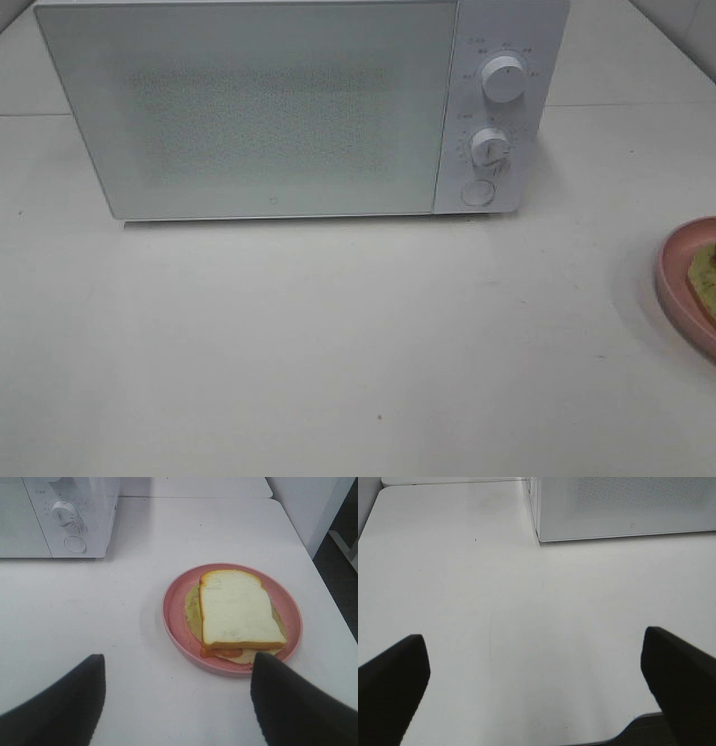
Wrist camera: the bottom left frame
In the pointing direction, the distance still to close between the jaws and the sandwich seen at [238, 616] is 0.254 m.
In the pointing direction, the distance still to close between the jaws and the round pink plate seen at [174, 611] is 0.309 m.
